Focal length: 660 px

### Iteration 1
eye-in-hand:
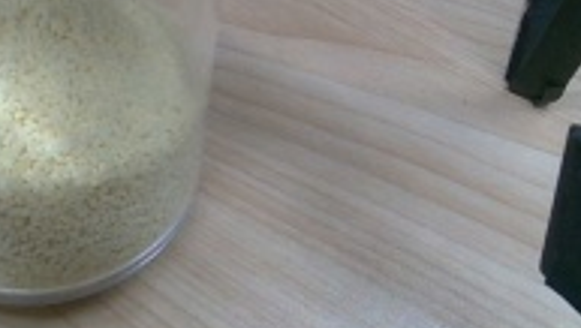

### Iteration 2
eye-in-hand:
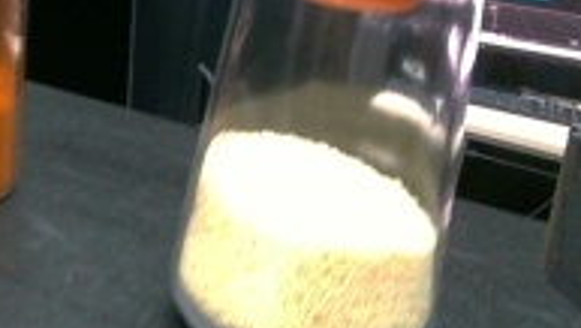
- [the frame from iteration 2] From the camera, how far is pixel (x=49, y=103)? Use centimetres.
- Roughly 31.8 cm from the viewpoint.
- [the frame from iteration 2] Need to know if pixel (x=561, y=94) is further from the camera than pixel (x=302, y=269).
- yes
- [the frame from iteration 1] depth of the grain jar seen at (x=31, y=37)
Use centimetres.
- Close to 9.6 cm.
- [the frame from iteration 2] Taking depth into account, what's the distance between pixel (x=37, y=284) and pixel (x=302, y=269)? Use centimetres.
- That's roughly 7.7 cm.
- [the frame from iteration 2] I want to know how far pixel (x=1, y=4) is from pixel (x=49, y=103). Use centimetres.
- Somewhere around 14.3 cm.
